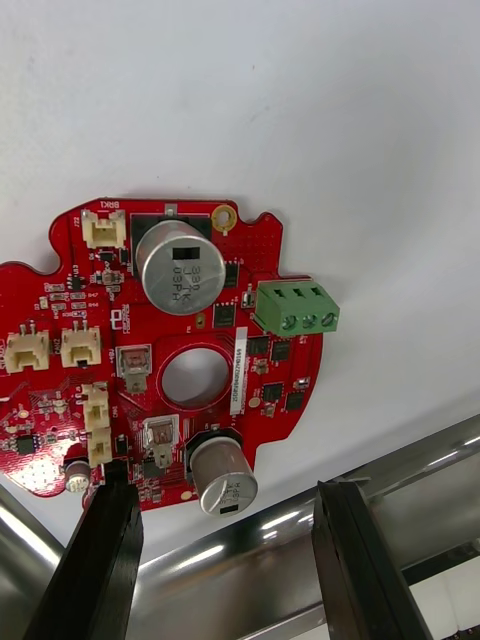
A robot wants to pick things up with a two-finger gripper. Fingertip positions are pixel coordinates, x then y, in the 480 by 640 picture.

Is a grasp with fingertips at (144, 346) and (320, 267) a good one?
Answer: No

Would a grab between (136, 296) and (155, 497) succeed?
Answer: No

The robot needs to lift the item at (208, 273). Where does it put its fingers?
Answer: [[146, 163], [154, 337]]

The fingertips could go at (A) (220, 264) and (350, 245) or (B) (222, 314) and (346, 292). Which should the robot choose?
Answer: B

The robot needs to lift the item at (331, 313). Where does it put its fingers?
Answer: [[285, 356], [290, 242]]

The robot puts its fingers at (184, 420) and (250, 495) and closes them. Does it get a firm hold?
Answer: Yes

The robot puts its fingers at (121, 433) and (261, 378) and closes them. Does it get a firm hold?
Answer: No

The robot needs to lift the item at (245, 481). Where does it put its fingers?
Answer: [[151, 490], [276, 435]]

